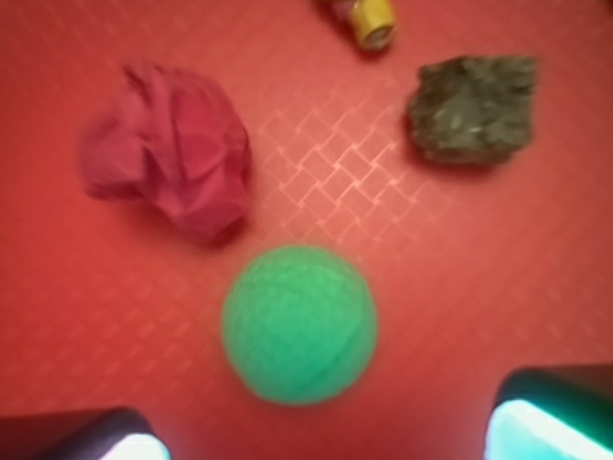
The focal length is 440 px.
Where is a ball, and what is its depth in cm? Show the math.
Position in the image: (301, 326)
Edge pixels: (299, 246), (299, 404)
Size in the image = 404 - 246 = 158 px
Actual size ≈ 3.8 cm
Depth = focal length × actual size / size in the image = 440 × 3.8 / 158 = 10.6 cm
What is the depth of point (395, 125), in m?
0.137
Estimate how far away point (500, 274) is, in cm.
13.7
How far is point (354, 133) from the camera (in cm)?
13.7
